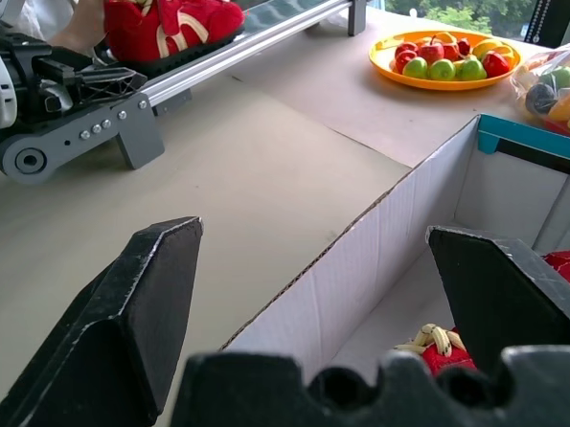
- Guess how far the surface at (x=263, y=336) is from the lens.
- The surface at (x=263, y=336) sits about 6.4 inches away.
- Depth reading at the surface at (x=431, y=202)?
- Looks like 9.8 inches.
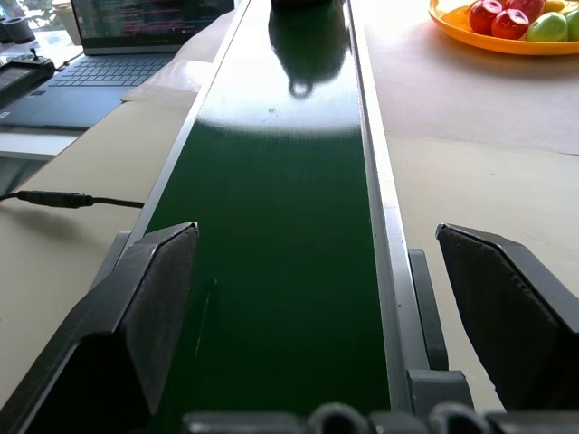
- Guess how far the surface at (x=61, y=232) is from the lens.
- The surface at (x=61, y=232) sits about 8.4 inches away.
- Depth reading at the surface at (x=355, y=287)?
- Looks like 4.3 inches.
